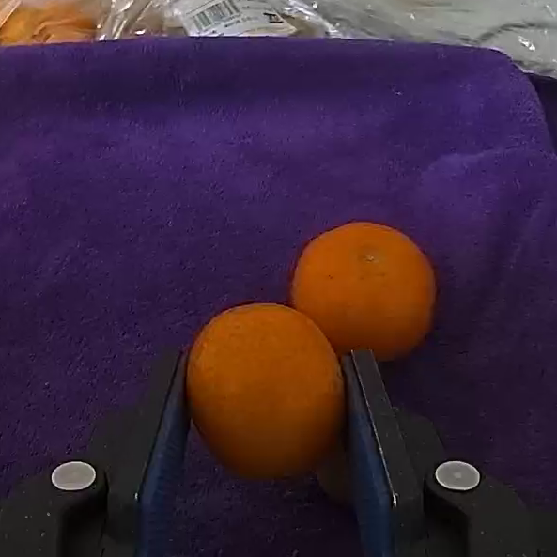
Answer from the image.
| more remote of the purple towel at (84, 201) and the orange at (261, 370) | purple towel |
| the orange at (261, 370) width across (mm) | 29 |
